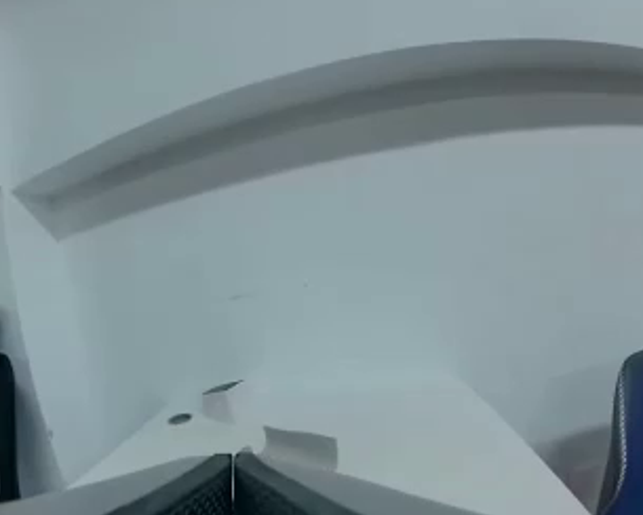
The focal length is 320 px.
Depth estimate for point (125, 207), please. [millimetres]

713 mm

Let me know the depth of point (304, 285). [millimetres]

701 mm

Please determine how far apart point (304, 285) and point (439, 383) are. [millimetres]

375 mm

Taking depth into account, what's the distance between point (367, 488) and point (125, 207), in millimetres?

836 mm

